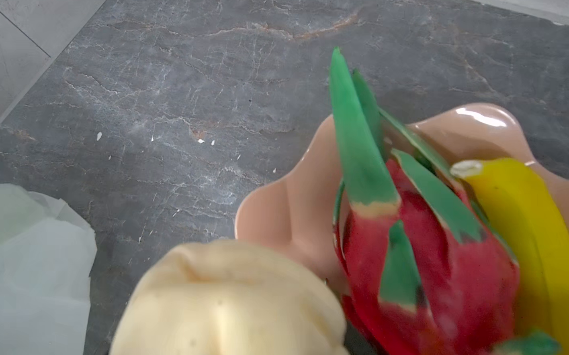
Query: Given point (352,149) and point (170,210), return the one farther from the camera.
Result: point (170,210)
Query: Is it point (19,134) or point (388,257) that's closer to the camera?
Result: point (388,257)
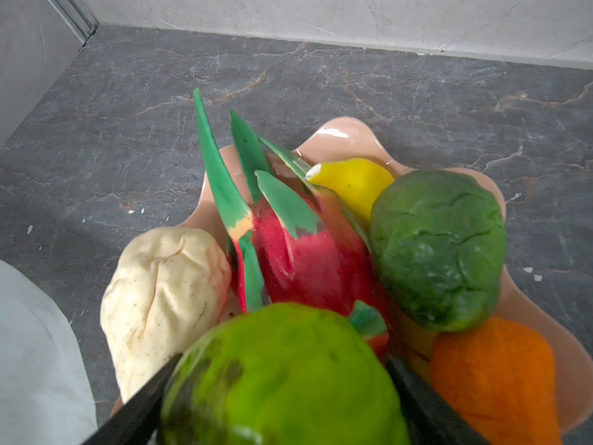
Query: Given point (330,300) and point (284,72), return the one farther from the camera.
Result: point (284,72)
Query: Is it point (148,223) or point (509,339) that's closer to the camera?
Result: point (509,339)
